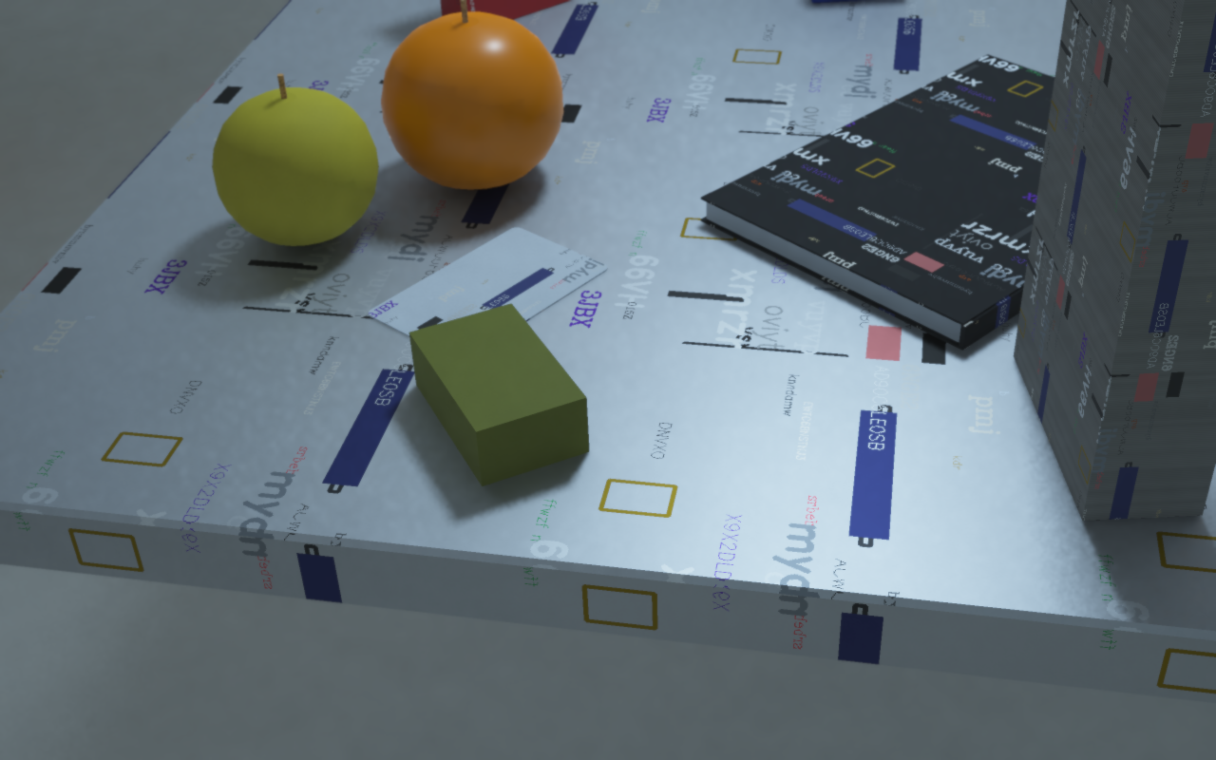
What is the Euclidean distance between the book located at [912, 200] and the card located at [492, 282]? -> 7 inches.
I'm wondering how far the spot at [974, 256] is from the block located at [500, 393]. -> 8 inches.
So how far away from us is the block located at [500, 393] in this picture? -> 20 inches.
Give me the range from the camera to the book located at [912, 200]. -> 25 inches.
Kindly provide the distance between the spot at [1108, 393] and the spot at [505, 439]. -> 8 inches.
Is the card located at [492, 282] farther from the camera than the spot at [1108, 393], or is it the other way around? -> The card located at [492, 282].
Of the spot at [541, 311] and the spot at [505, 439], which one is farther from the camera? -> The spot at [541, 311].
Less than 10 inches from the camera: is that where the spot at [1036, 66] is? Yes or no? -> No.
